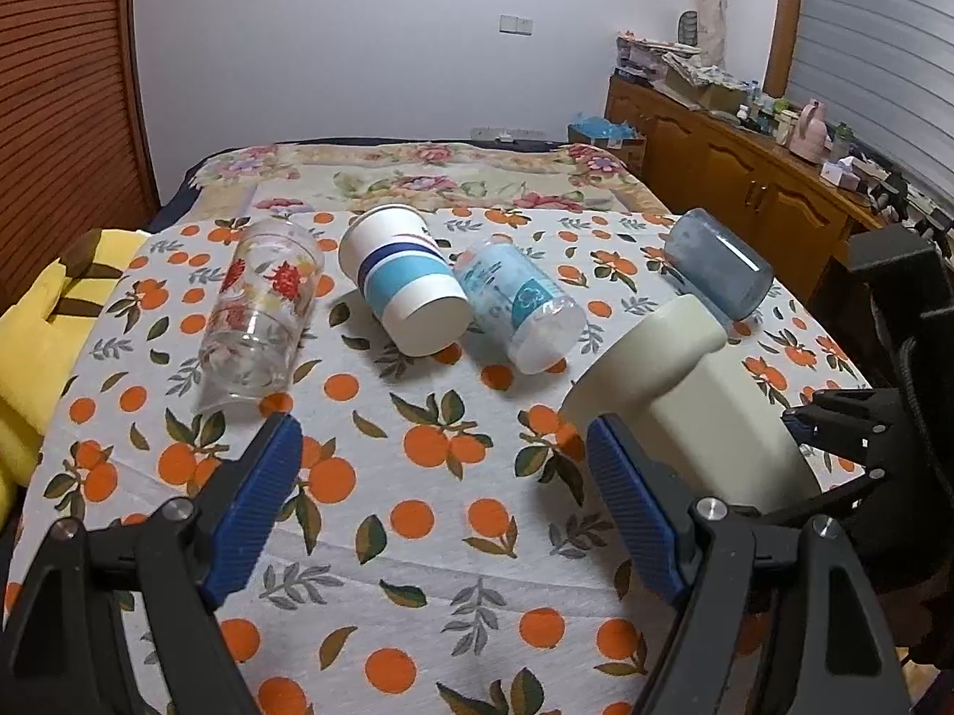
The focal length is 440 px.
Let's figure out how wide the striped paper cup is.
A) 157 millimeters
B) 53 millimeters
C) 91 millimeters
B
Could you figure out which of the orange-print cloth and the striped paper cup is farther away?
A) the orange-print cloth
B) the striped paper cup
B
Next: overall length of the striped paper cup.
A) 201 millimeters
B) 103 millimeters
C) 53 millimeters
B
